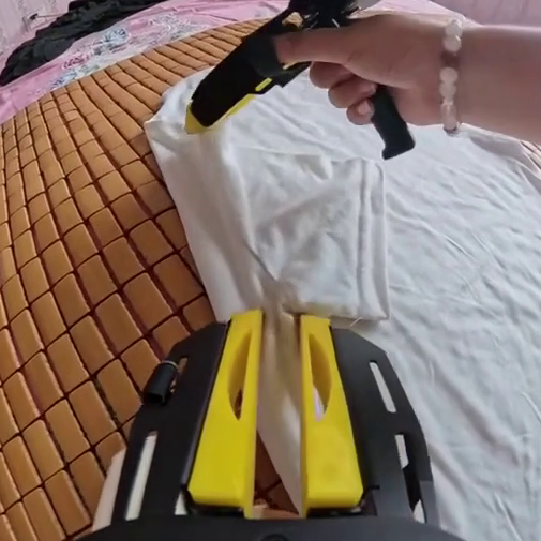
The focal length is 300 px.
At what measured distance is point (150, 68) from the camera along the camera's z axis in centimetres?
42.7

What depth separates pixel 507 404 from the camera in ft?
0.55

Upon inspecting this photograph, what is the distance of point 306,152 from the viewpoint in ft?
0.96

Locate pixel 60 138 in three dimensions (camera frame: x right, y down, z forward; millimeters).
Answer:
(-274, -180, 327)

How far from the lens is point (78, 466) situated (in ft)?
0.49

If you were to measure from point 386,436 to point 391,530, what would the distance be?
0.03m

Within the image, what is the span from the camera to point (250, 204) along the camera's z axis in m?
0.25

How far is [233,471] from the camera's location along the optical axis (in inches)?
2.33

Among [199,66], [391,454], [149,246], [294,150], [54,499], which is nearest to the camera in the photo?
[391,454]

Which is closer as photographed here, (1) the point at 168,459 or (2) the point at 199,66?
(1) the point at 168,459

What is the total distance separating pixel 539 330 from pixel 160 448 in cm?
29.7

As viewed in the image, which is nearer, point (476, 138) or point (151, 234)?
point (151, 234)

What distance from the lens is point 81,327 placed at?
0.20 m

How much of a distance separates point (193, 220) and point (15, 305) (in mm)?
175

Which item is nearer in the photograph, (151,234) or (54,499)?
(54,499)

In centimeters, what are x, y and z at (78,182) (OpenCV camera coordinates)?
(-19.9, -9.7, 27.7)

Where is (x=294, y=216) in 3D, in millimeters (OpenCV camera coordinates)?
(19, -45, 251)

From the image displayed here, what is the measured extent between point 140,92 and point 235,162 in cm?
24.2

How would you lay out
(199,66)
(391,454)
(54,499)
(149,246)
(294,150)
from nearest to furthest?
(391,454), (54,499), (149,246), (294,150), (199,66)

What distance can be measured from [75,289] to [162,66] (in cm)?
41.2

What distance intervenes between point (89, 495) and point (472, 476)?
0.847ft

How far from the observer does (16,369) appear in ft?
0.59

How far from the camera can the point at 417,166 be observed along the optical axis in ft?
0.96
